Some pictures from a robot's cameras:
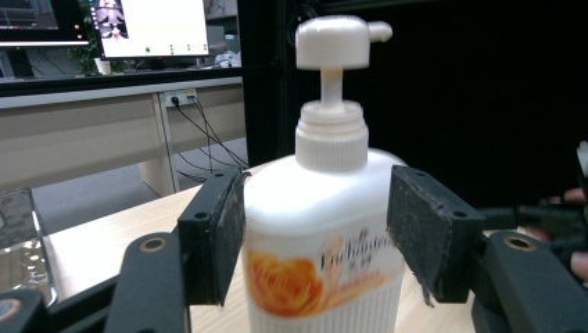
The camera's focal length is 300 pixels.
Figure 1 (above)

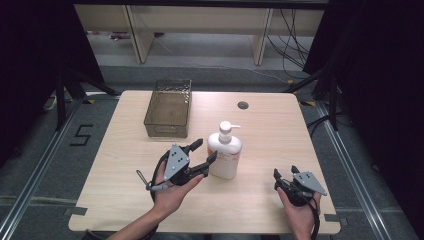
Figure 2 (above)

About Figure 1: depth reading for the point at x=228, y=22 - 5.6 metres
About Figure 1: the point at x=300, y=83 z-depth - 1.4 metres
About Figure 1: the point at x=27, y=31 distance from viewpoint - 1.4 metres
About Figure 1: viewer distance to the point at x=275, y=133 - 1.6 metres
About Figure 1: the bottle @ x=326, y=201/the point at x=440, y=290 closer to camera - the point at x=440, y=290
